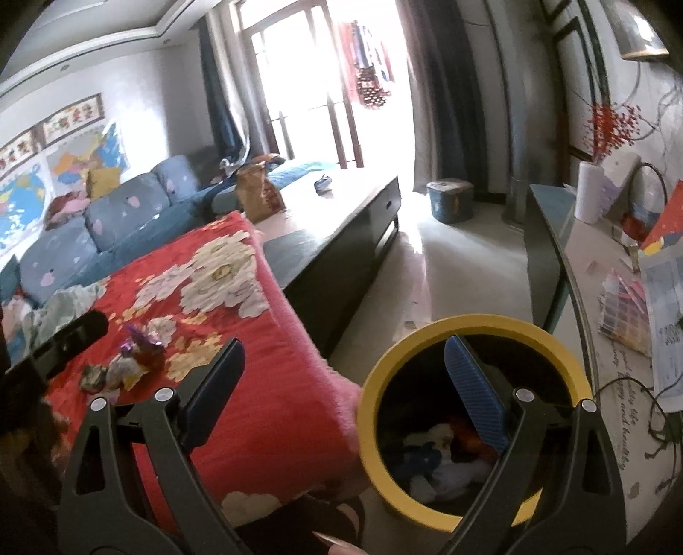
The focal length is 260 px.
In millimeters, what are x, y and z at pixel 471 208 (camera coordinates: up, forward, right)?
(435, 1634, 899)

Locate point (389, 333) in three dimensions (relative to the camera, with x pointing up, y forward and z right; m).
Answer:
(-0.242, 1.008, 0.190)

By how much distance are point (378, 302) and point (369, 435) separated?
38.11 inches

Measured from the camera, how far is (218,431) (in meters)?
0.181

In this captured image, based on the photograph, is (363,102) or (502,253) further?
(363,102)

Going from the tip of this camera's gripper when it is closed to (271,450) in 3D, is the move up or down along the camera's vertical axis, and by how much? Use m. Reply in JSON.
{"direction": "down", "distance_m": 0.102}

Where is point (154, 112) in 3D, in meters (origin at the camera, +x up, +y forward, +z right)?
(1.971, 2.184, -2.314)

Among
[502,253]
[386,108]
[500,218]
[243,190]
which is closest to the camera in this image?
[243,190]

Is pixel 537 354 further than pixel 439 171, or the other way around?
pixel 439 171

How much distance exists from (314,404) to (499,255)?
1389 millimetres

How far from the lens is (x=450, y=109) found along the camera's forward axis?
1.444m

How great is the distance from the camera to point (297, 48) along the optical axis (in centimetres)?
189.9

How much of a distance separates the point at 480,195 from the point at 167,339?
2062mm

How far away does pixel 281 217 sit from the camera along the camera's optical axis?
1.099 meters

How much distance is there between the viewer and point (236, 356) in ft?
0.327

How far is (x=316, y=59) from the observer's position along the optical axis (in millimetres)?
1857

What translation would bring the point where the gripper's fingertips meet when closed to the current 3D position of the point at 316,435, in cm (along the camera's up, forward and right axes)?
(-9.1, 4.6, -2.0)

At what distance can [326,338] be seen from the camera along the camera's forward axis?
3.000ft

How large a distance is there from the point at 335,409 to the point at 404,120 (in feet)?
9.362

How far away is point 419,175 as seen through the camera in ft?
6.175

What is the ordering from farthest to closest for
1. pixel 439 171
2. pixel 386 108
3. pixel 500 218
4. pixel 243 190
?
pixel 386 108 > pixel 439 171 > pixel 500 218 > pixel 243 190

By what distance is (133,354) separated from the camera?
24.1cm

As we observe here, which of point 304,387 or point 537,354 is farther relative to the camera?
point 537,354

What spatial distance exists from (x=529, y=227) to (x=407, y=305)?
0.664m

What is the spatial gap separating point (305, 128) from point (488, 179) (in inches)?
73.28

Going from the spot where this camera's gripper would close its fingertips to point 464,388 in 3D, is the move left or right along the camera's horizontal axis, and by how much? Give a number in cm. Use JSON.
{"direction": "right", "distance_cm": 4.7}

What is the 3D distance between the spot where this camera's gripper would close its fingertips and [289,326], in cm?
18.5
